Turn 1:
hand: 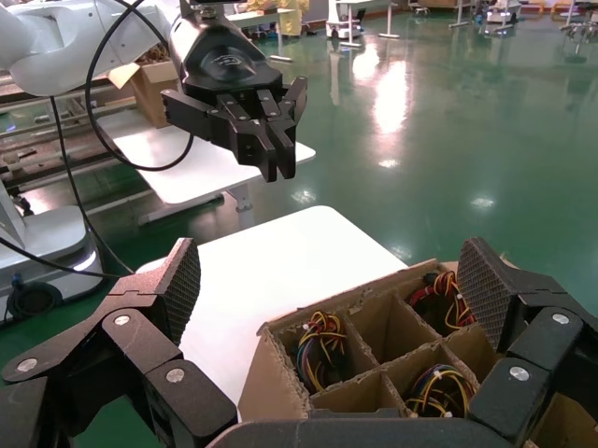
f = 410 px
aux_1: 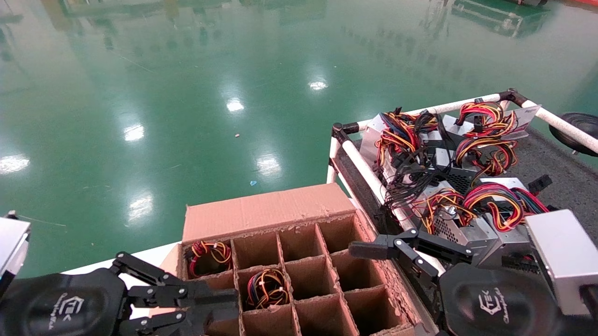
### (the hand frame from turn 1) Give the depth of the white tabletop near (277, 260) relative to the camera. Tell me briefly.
Estimated at 1.0 m.

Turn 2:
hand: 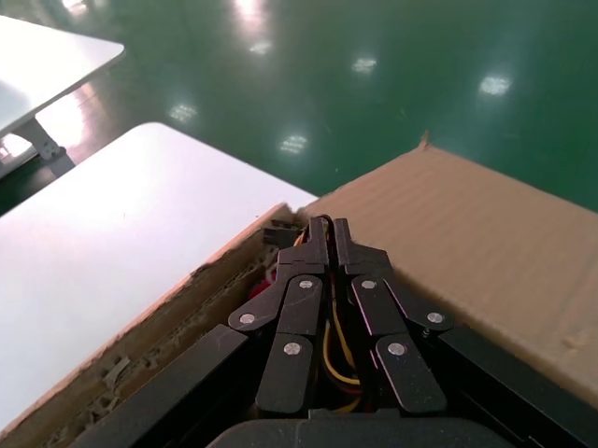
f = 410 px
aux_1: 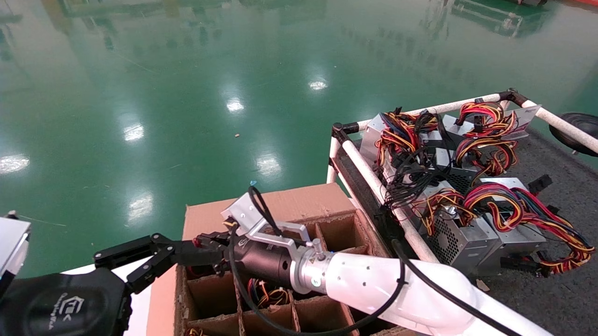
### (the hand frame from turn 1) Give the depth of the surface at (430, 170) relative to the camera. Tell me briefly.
About 2.8 m from the camera.

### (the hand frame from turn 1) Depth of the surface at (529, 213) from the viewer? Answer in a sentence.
The depth is 2.3 m.

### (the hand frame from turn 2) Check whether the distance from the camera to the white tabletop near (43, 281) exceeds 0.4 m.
Yes.

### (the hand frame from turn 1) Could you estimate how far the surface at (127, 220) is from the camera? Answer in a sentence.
It's 2.4 m away.

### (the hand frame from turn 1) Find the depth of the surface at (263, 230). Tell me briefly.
1.1 m from the camera.

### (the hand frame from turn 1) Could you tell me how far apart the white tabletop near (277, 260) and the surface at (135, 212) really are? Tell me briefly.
Close to 1.8 m.

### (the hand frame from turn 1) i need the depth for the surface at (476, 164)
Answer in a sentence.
It's 2.9 m away.

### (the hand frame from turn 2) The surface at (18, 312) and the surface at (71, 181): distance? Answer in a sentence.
They're about 0.3 m apart.

